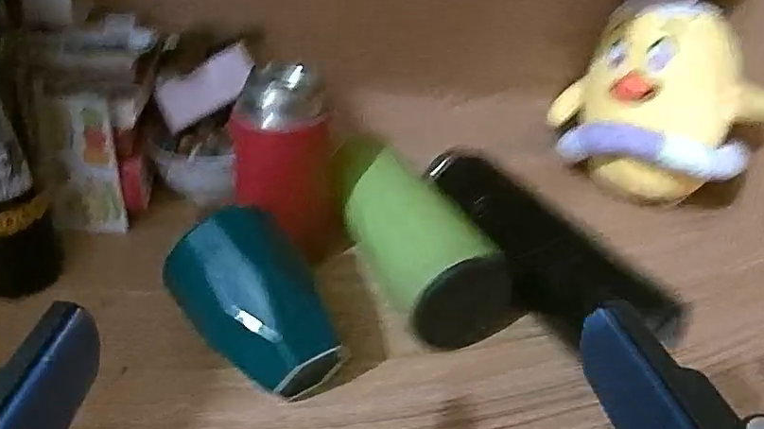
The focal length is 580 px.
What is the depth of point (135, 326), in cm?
32.3
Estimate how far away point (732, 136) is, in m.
0.467
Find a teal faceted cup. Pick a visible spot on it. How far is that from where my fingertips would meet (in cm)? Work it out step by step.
Where the fingertips would meet: pixel (339, 294), depth: about 13.1 cm
Teal faceted cup: pixel (251, 302), depth: about 27.0 cm
Ahead = object depth - fingertip depth = 27.0 - 13.1 = 13.9 cm
Right of the fingertips: about -4.3 cm
Down from the fingertips: about 4.2 cm
Total distance = sqrt(ahead^2 + right^2 + down^2) = sqrt(13.9^2 + (-4.3)^2 + 4.2^2) = 15.1 cm
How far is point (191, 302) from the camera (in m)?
0.286
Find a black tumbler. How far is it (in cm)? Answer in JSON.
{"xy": [551, 241], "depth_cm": 32.4}
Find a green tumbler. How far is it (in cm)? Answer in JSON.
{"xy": [416, 256], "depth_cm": 31.4}
